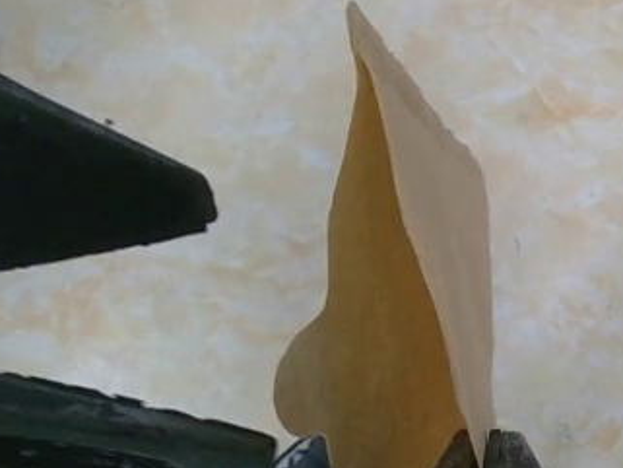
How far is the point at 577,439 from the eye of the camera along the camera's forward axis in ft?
1.51

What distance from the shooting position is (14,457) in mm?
116

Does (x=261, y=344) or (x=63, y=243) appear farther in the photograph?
(x=261, y=344)

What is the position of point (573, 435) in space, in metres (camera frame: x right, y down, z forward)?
(0.150, 0.116, 0.462)

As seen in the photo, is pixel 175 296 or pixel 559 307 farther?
pixel 175 296

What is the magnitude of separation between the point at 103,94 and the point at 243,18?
99 millimetres

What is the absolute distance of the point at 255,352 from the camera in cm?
51.1

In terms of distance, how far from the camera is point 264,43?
569 millimetres

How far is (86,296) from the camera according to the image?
1.769ft

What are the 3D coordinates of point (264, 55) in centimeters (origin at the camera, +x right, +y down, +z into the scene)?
(-2.5, -11.1, 56.7)

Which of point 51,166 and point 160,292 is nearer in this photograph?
point 51,166

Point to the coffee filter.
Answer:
(410, 301)

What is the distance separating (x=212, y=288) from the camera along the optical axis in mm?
527

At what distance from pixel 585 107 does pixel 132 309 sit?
0.991ft

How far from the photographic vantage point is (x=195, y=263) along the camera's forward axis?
534mm

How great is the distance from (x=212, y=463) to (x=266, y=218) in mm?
409

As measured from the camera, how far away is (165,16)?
0.59 metres

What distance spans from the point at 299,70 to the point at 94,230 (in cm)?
37.8
